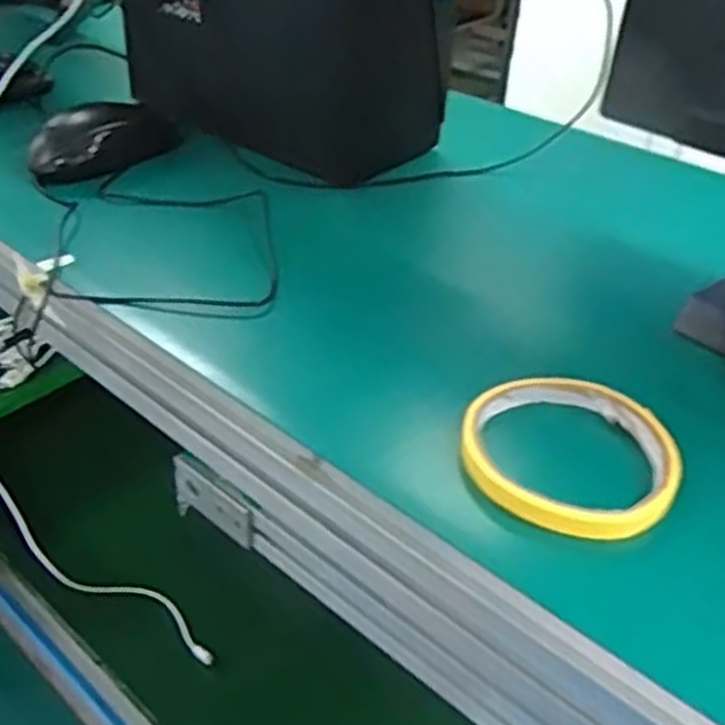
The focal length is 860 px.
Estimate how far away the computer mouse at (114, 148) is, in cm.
60.8
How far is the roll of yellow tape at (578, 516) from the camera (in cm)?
36.2
